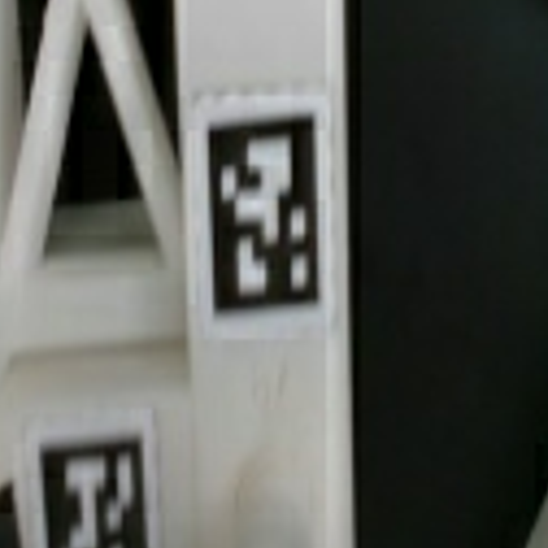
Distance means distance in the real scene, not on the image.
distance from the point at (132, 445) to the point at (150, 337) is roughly 13 millimeters
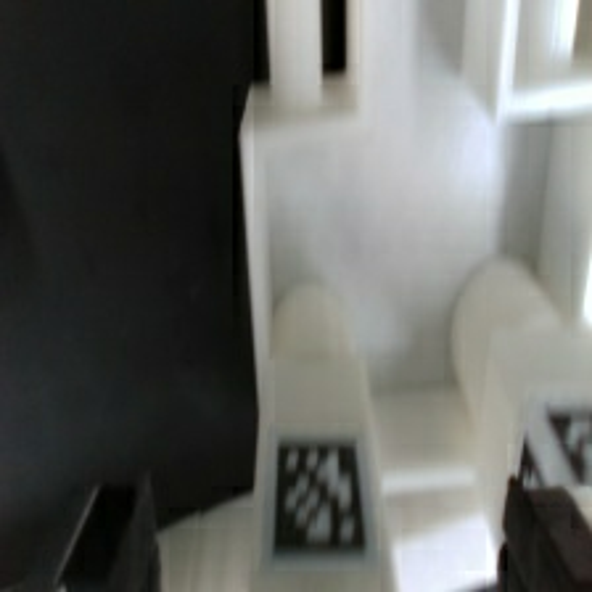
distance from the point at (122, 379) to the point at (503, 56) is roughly 145 millimeters
